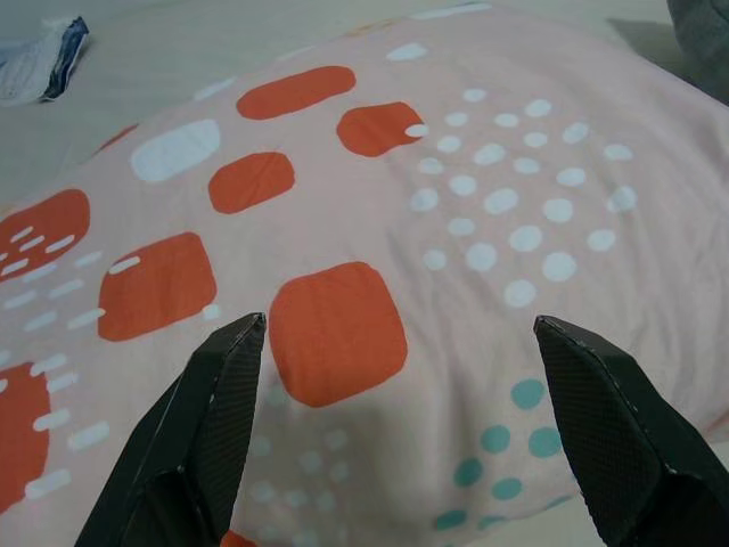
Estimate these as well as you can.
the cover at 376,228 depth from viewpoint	22.2 cm
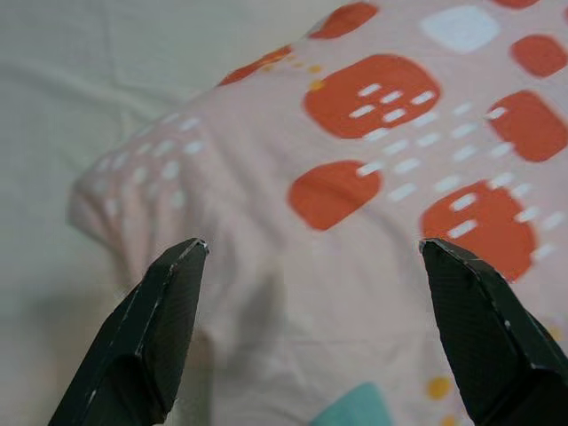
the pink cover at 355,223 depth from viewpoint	21.9 cm
